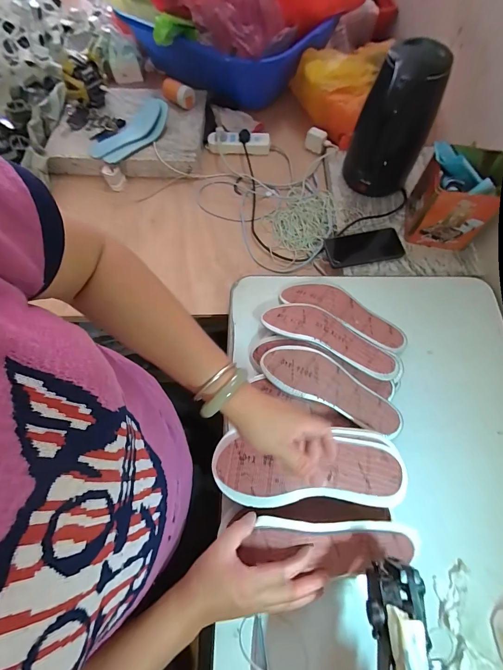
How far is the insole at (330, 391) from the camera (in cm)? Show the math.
Edges: (262, 355), (402, 419)
True size ≈ 25.4 cm
Apparent size = sqrt((402 - 262)^2 + (419 - 355)^2) = 154 px
Focal length ≈ 310 px
Depth = focal length * true size / apparent size = 310 * 25.4 / 154 = 51.1 cm
